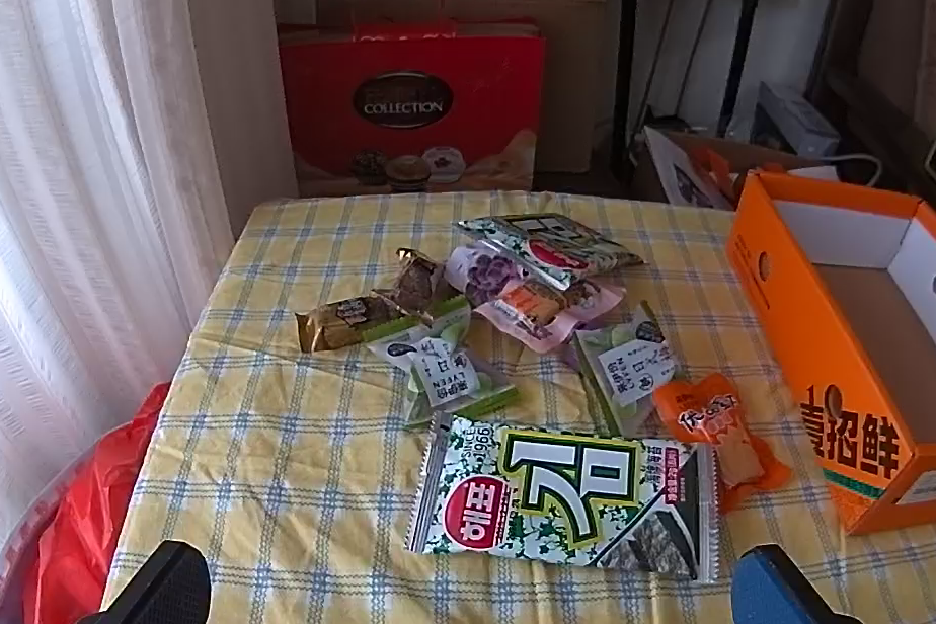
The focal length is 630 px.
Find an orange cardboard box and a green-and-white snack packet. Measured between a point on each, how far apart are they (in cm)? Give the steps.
Orange cardboard box: at (932, 408), depth ≈ 34.6 cm
Green-and-white snack packet: at (504, 491), depth ≈ 29.4 cm
Offset in the image plane ≈ 30.5 cm
Depth offset = 34.6 − 29.4 = 5.2 cm
Distance = √(offset in the image plane² + depth offset²) = √(30.5² + 5.2²) = 30.9 cm
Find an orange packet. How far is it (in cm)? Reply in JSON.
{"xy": [702, 413], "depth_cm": 32.1}
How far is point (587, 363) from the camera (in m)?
0.329
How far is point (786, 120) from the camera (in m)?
0.964
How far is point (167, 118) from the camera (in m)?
0.371
